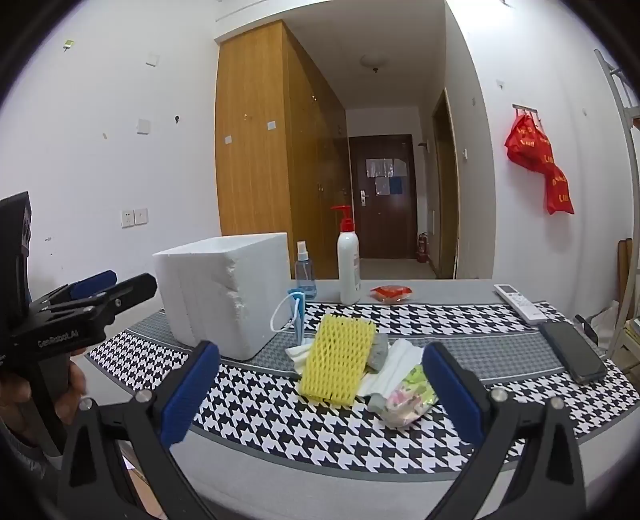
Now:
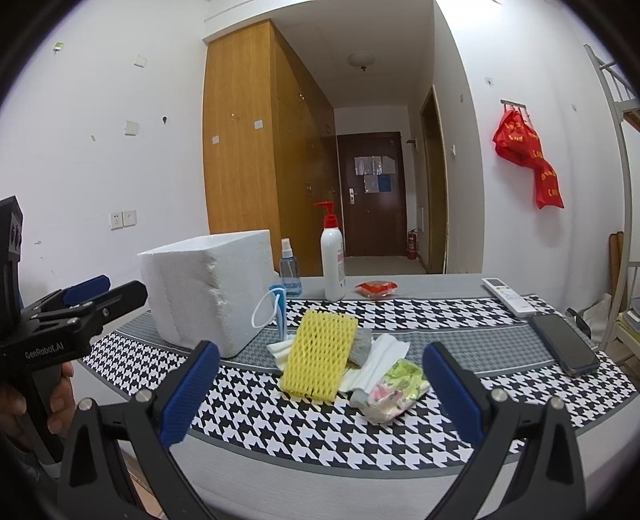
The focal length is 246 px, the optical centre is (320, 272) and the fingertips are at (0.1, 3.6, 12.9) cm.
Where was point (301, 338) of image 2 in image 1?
[320, 342]
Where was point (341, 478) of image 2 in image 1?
[358, 481]
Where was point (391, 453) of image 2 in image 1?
[408, 457]
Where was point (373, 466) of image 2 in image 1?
[390, 470]
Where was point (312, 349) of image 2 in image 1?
[331, 353]
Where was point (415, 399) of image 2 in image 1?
[432, 404]
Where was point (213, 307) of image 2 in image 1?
[231, 310]
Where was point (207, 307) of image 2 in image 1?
[224, 309]
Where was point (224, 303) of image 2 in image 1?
[242, 306]
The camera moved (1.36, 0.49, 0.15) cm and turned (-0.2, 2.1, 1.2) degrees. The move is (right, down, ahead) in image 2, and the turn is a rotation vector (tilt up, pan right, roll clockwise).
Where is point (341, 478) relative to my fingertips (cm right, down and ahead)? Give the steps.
Same point in image 1: (358, 481)
Lens distortion: too large to triangulate
Estimated depth ≈ 14.3 cm
Right of the camera ≈ 1.7 cm
Down from the camera ≈ 16.3 cm
From the fingertips = (right, down, depth) − fingertips = (1.7, 16.3, 14.3) − (0.1, 3.6, 12.9) = (1.6, 12.7, 1.4) cm
Would closing now pinch that exact spot? no
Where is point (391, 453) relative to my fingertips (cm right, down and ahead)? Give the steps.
Same point in image 1: (408, 457)
Lens distortion: too large to triangulate
Estimated depth ≈ 16.1 cm
Right of the camera ≈ 6.1 cm
Down from the camera ≈ 15.5 cm
From the fingertips = (right, down, depth) − fingertips = (6.1, 15.5, 16.1) − (0.1, 3.6, 12.9) = (6.0, 11.9, 3.2) cm
Would closing now pinch that exact spot? no
